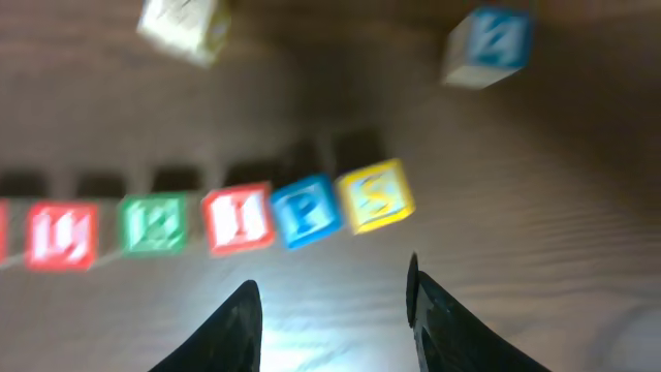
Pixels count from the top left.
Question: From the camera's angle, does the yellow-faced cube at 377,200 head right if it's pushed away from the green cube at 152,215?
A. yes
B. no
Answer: A.

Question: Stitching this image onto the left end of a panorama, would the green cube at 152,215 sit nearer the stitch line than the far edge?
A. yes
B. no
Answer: B.

